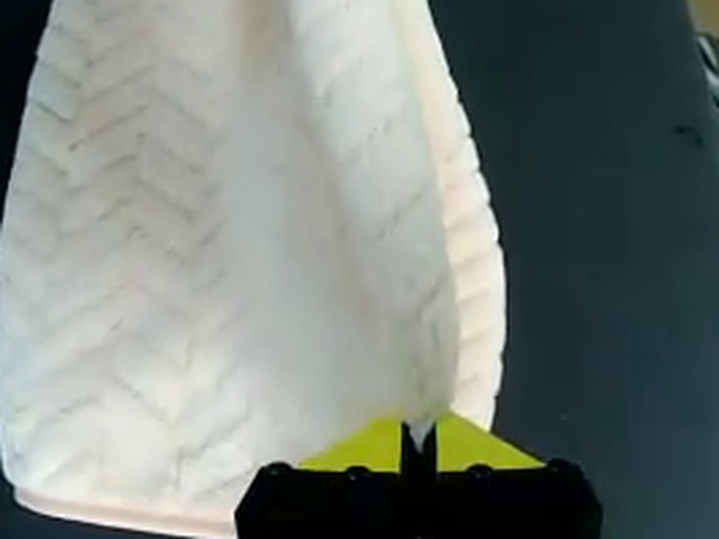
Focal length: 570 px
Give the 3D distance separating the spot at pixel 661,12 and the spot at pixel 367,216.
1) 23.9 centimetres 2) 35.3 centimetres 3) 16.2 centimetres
1)
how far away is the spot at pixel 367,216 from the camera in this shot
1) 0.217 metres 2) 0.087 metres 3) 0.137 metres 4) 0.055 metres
3)
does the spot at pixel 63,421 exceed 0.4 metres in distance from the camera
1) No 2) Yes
1)
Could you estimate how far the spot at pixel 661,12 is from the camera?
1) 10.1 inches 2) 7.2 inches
1)
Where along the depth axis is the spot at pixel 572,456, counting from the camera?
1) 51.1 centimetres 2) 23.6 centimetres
2)
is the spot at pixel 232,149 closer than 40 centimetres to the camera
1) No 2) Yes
2)
